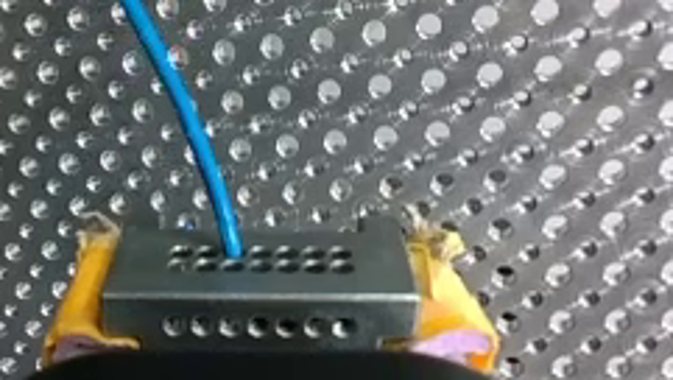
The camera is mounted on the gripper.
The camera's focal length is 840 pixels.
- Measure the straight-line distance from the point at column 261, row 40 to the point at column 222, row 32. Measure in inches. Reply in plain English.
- Straight-line distance, the point at column 261, row 40 to the point at column 222, row 32: 0.6 inches.
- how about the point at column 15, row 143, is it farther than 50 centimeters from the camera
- No
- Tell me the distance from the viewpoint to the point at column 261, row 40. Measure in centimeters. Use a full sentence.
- The point at column 261, row 40 lies at roughly 32.6 centimeters from the camera.
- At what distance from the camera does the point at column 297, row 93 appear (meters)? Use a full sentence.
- The point at column 297, row 93 sits 0.328 meters from the camera.
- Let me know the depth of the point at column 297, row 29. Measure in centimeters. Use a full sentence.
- Measured from the camera, the point at column 297, row 29 is 32.1 centimeters away.
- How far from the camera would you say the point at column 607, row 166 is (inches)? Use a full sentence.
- The z-distance from the camera to the point at column 607, row 166 is 12.4 inches.
